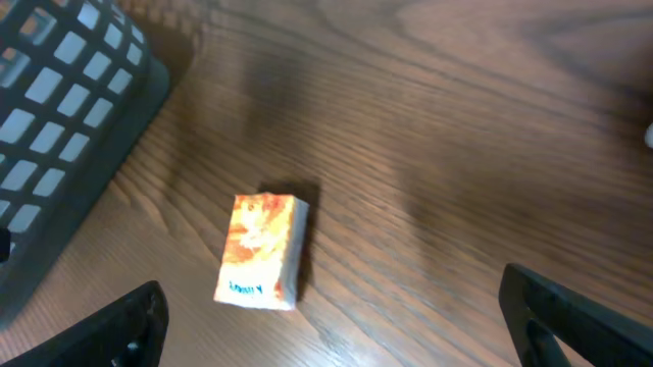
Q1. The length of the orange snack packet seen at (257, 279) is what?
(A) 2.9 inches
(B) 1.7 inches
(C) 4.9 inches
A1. A

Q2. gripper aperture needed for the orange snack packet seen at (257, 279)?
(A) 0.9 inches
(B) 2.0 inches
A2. B

